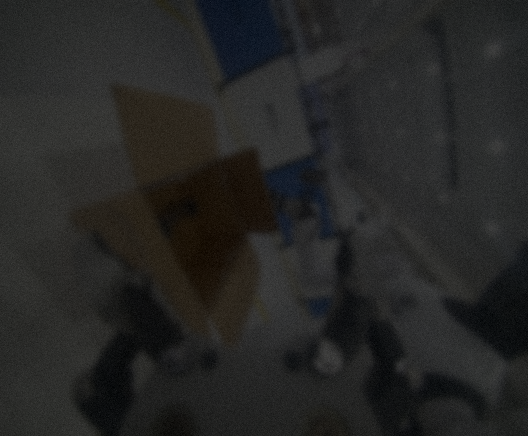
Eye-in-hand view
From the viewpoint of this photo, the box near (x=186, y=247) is 55 centimetres away.
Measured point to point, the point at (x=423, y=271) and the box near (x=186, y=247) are 655 centimetres apart.
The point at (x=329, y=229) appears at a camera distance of 354 centimetres.
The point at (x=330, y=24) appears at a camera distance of 513 centimetres.
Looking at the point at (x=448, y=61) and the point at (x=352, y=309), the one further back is the point at (x=448, y=61).
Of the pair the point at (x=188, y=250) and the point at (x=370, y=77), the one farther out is the point at (x=370, y=77).
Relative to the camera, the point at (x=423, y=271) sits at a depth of 496 centimetres.
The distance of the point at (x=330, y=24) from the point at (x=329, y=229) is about 595 centimetres.
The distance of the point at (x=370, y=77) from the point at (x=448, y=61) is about 263 centimetres.
